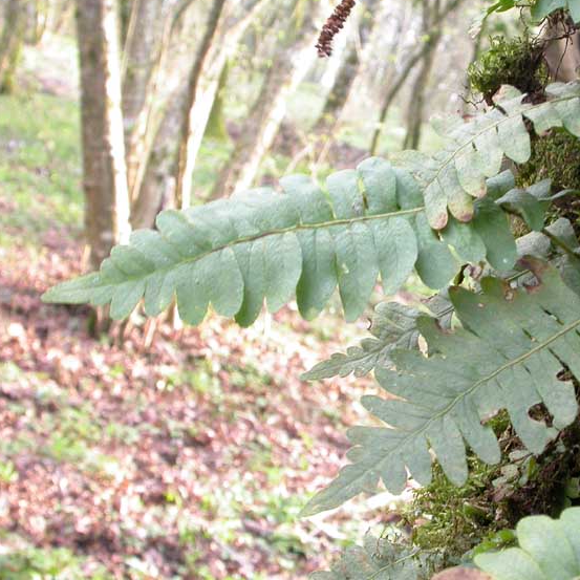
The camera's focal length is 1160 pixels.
Q1. Kindly provide the distance between the fern leaflet at (295,246) and point (194,290). Answer in meters.
A1. ~0.042 m

Q2. Kindly provide the distance between point (148,242) and point (369,174). Answer in meters.
A2. ~0.092 m

Q3. the depth at the fern leaflet at (295,246) in meters?
A3. ~0.449 m

Q4. What's the depth to point (194,290) in meters?
A4. ~0.442 m

Q5. please estimate depth for point (148,242)
Answer in meters.
A5. ~0.443 m

Q6. What's the z-distance of point (369,174) from the camera in meters?
A6. ~0.471 m

Q7. Is the separation between point (538,244) and the camera under 0.27 m?
A7. No

